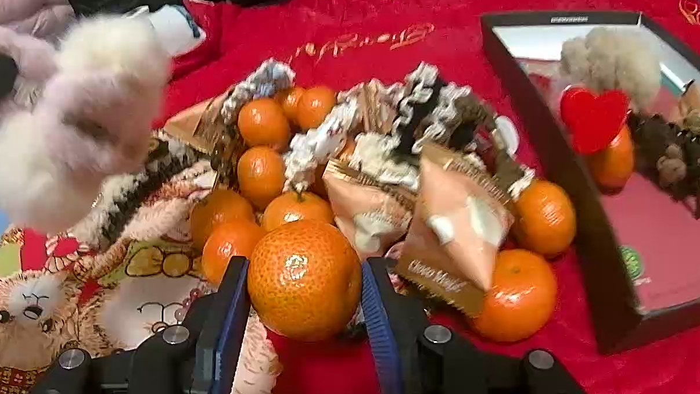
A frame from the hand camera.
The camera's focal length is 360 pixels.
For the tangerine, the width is 36 mm.
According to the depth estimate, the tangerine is 102 mm from the camera.
